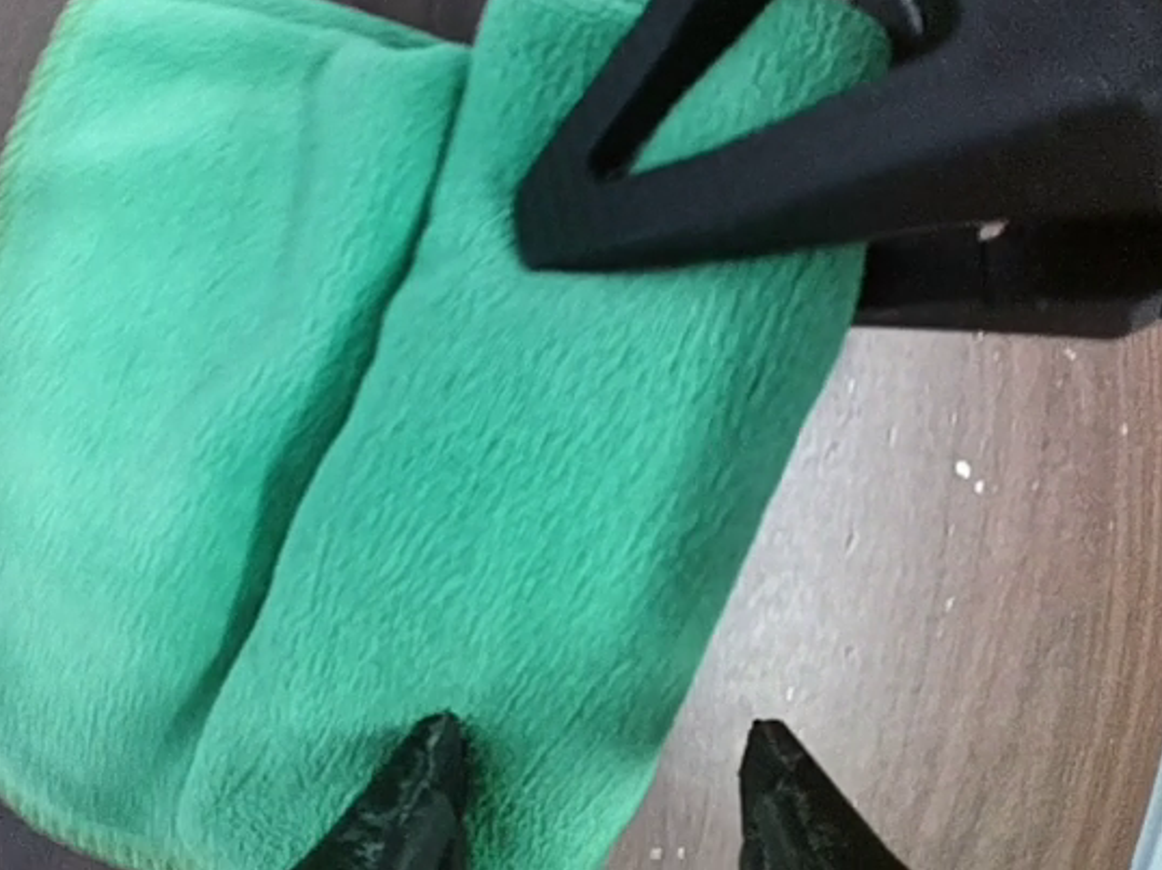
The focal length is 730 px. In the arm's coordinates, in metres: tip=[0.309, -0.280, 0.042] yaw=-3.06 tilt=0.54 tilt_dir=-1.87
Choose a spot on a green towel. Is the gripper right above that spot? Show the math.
Green towel: pixel (255, 504)
Spot straight below the gripper: (600, 756)
Error right in the image ≈ -0.050 m
Error up in the image ≈ 0.034 m
Image right, in the arm's axes = (cos(yaw), sin(yaw)) = (cos(-3.06), sin(-3.06)) = (-0.997, -0.082)
Image up, in the arm's axes = (-sin(yaw), cos(yaw)) = (0.082, -0.997)
Move = error right · image right + error up · image up = -0.050 · (-0.997, -0.082) + 0.034 · (0.082, -0.997) = (0.053, -0.030) m
New position = tip + move = (0.309, -0.280) + (0.053, -0.030) = (0.362, -0.310) m
Length of the move = √(0.053² + (-0.030)²) = 0.061 m
Lined up (within 0.02 m)? 0.061 ≥ 0.02, so no
